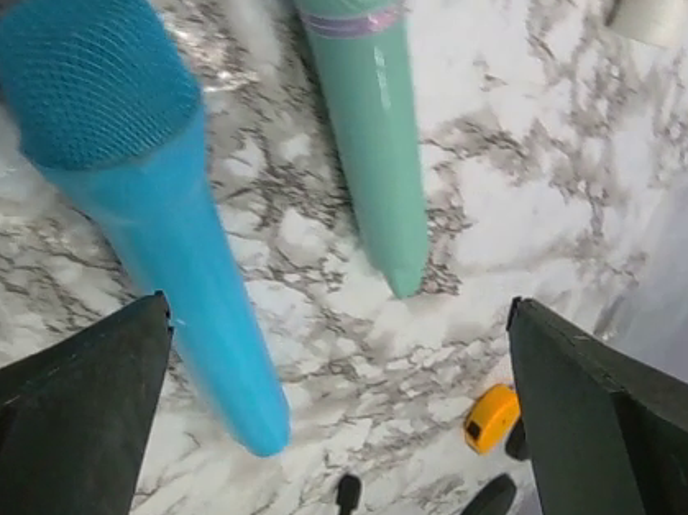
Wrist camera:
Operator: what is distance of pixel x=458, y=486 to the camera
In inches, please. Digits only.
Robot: 25
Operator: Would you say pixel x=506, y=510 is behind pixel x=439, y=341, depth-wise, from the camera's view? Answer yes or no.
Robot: yes
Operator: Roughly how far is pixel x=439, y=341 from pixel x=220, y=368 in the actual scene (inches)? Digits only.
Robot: 9
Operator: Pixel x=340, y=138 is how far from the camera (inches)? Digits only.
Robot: 10
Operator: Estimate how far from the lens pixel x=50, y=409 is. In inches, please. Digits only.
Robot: 4
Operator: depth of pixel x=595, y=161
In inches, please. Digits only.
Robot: 18
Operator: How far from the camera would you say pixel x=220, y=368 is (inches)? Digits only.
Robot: 10
